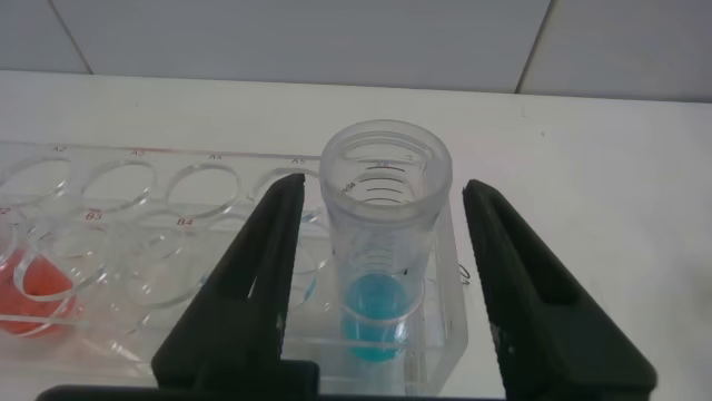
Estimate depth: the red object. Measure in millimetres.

In this image, the depth of the red object is roughly 139mm.

